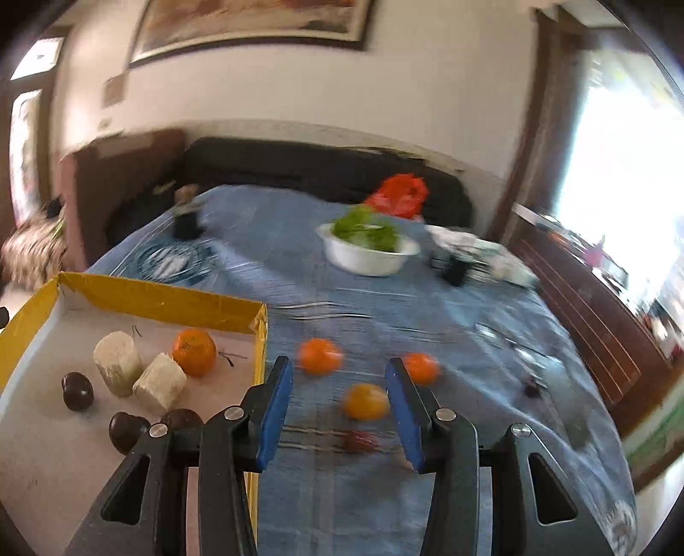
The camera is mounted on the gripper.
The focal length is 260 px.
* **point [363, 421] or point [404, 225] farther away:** point [404, 225]
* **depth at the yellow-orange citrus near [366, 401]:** 8 inches
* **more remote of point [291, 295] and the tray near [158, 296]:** point [291, 295]
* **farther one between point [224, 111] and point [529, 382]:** point [224, 111]
